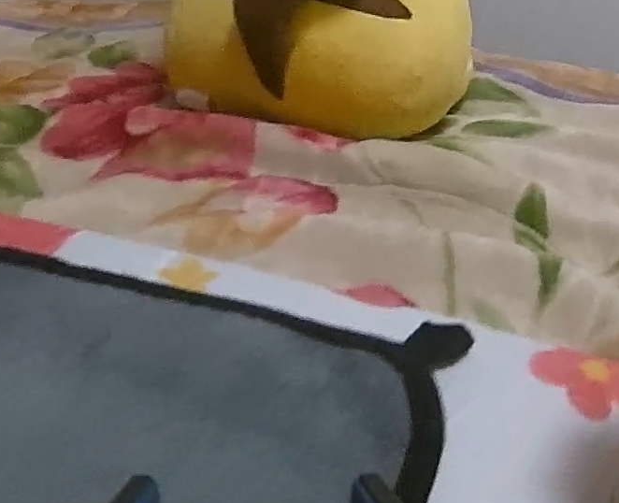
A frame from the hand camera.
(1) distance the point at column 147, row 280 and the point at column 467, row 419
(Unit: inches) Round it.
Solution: 6 in
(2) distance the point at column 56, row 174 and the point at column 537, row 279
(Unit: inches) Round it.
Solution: 11 in
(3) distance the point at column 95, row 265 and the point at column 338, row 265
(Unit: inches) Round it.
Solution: 5 in
